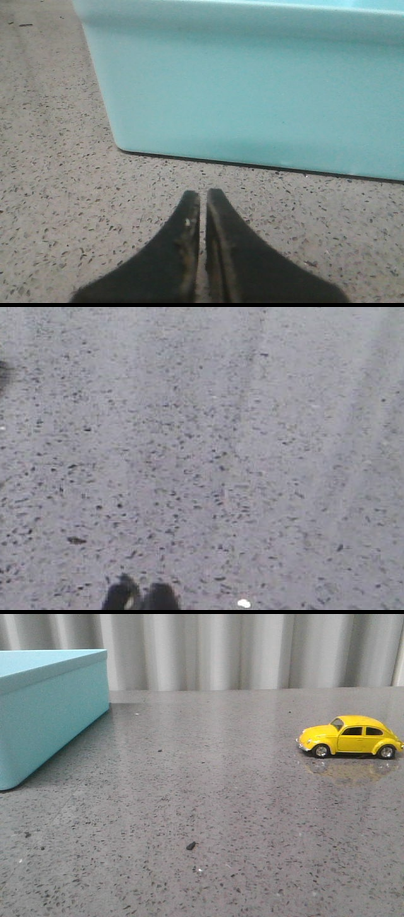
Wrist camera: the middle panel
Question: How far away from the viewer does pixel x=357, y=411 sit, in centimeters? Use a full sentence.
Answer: In this image, the depth of pixel x=357, y=411 is roughly 28.5 cm.

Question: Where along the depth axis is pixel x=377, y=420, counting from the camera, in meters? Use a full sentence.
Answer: The range from the camera to pixel x=377, y=420 is 0.281 m.

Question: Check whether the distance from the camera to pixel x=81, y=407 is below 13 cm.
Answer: No.

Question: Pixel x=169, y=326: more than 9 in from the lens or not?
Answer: Yes.

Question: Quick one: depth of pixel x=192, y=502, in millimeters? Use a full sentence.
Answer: Pixel x=192, y=502 appears at a camera distance of 210 mm.

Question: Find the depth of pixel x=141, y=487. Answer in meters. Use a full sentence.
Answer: Pixel x=141, y=487 appears at a camera distance of 0.213 m.

